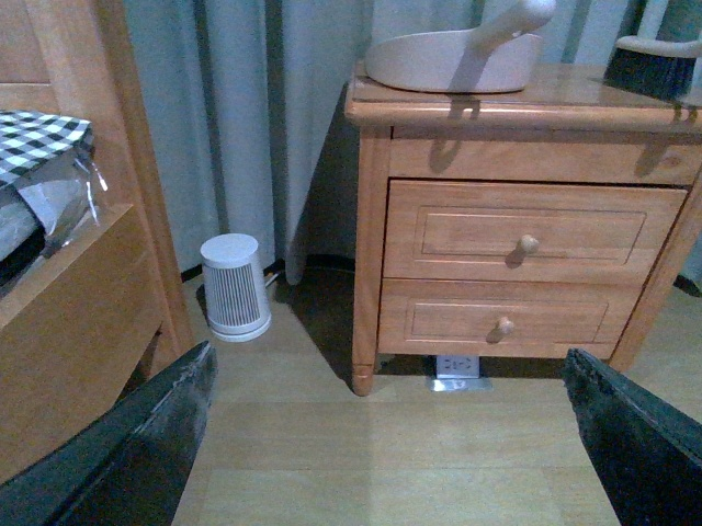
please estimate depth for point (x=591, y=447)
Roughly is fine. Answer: Approximately 9 centimeters
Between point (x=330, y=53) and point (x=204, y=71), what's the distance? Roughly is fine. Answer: Approximately 25 centimeters
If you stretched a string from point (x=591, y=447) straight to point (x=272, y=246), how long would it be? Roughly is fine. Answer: Approximately 97 centimeters
